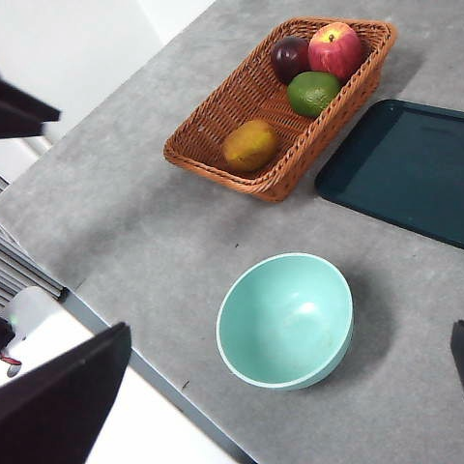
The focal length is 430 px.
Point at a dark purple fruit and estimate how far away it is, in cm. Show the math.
Position in the image: (290, 55)
Opposite edges: (272, 61), (308, 59)
Size in the image = √((308 - 272)² + (61 - 59)²) = 36 px
Actual size ≈ 5.0 cm
Depth = focal length × actual size / size in the image = 430 × 5.0 / 36 = 59.7 cm
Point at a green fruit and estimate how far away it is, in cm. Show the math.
Position in the image: (313, 93)
Opposite edges: (296, 111), (325, 73)
Size in the image = √((325 - 296)² + (111 - 73)²) = 48 px
Actual size ≈ 5.8 cm
Depth = focal length × actual size / size in the image = 430 × 5.8 / 48 = 52.0 cm
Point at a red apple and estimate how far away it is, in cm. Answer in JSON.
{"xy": [334, 49], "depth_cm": 53.2}
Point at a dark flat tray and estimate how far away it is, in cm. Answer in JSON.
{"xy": [462, 183], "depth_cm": 44.3}
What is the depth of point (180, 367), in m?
0.43
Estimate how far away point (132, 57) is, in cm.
146.6
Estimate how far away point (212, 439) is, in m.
0.38
